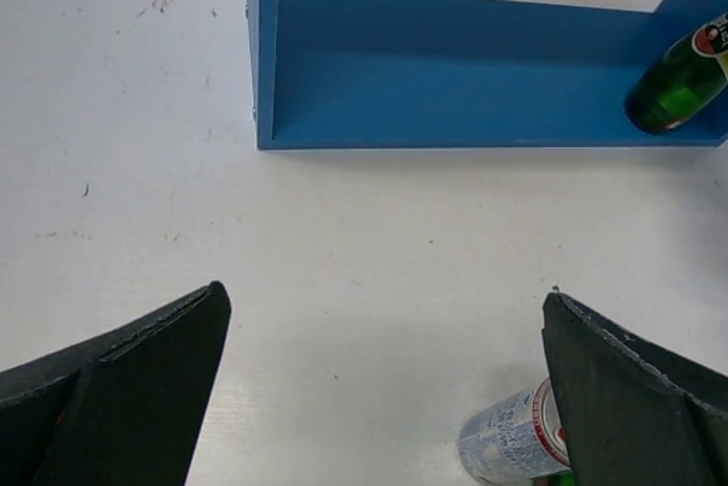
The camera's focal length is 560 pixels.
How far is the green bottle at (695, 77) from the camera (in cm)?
55.1
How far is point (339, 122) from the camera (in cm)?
50.1
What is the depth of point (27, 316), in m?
0.378
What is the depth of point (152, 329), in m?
0.109
